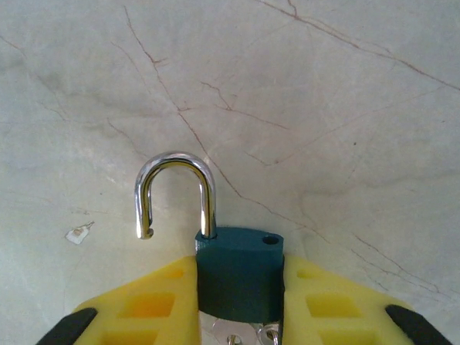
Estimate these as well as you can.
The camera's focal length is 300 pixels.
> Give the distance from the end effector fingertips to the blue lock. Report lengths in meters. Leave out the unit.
0.012
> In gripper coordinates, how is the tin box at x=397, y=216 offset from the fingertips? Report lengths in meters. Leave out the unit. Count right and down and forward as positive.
not in the image
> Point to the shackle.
x=176, y=159
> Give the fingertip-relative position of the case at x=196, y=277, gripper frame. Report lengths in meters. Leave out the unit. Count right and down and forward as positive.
not in frame
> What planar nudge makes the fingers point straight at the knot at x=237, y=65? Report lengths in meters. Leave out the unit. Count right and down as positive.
no knot in view
